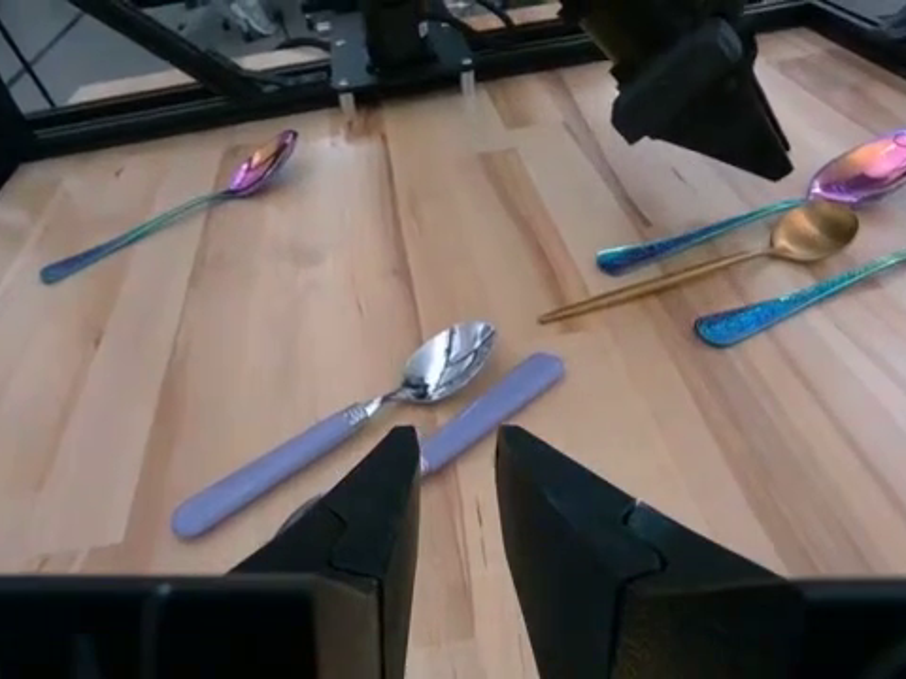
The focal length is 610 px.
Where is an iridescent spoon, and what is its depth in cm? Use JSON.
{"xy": [257, 170], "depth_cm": 45.4}
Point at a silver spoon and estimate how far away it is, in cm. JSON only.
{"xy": [446, 361], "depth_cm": 28.7}
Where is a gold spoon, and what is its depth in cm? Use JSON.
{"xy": [816, 227], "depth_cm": 32.3}
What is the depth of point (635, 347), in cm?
29.9
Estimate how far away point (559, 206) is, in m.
0.395
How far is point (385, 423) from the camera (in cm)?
28.7
